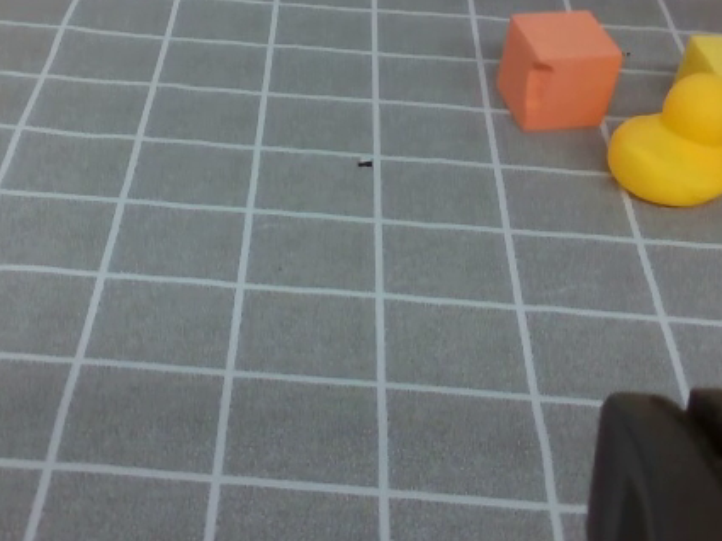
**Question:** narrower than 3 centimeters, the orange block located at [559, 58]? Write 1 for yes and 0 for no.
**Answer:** 0

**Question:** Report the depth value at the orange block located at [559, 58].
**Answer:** It's roughly 0.421 meters from the lens.

